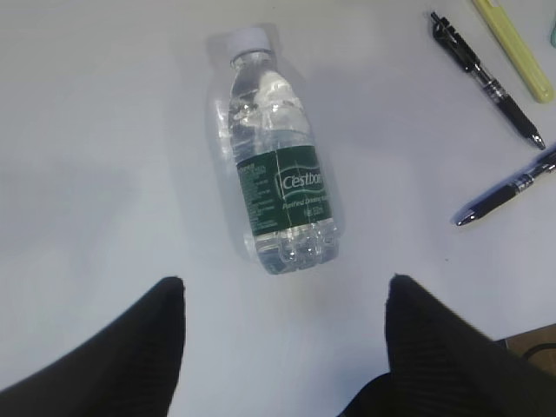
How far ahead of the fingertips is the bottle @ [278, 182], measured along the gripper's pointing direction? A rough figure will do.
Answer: I'd say 17 cm.
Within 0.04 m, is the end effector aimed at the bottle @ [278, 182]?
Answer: Yep
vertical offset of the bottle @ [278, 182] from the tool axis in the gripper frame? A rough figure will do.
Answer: It's 2 cm down in the gripper's frame.
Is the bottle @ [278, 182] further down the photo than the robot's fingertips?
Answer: Nope.
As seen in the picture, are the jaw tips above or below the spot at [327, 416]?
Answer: In the picture, the jaw tips are above the spot at [327, 416].
